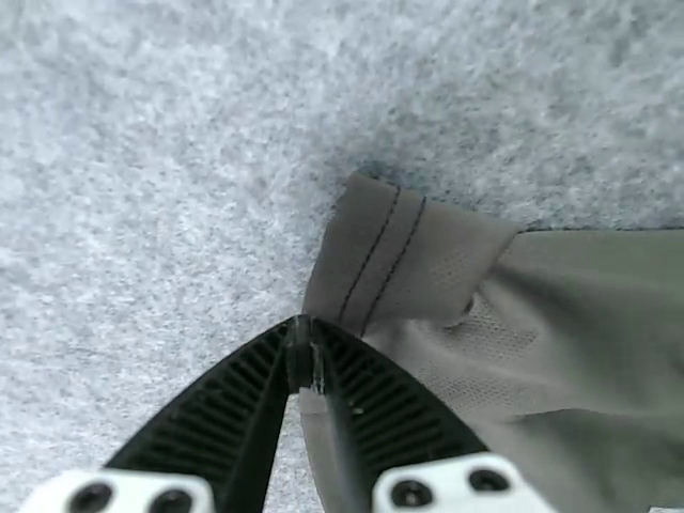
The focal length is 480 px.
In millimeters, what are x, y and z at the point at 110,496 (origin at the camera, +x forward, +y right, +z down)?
(72, -32, 36)

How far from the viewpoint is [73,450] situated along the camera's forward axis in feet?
0.624

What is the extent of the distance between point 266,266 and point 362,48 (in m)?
0.064

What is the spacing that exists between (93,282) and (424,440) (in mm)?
102

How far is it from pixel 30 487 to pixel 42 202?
0.497ft

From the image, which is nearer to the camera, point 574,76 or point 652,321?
point 574,76

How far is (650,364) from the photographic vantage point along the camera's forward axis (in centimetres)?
15.0

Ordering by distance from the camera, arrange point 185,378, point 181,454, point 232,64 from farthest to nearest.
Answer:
1. point 185,378
2. point 232,64
3. point 181,454

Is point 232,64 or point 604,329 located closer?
point 232,64

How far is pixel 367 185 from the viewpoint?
12.3 cm

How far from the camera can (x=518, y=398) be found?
0.154 metres

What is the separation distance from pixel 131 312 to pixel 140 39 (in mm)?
80

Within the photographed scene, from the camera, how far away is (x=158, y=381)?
167 mm

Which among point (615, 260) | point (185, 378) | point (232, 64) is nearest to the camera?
point (232, 64)

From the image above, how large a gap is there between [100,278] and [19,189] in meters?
0.031

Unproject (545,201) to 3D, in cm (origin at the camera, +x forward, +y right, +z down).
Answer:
(13.1, 5.8, -1.3)

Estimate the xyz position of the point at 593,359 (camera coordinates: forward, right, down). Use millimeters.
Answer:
(147, 79, 32)

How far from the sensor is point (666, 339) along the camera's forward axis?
145 mm

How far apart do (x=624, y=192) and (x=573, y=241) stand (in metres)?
0.018

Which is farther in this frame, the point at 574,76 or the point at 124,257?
the point at 124,257

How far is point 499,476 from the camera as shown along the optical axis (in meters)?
0.075

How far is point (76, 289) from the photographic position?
0.140 metres

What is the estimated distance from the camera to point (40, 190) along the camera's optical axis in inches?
4.73
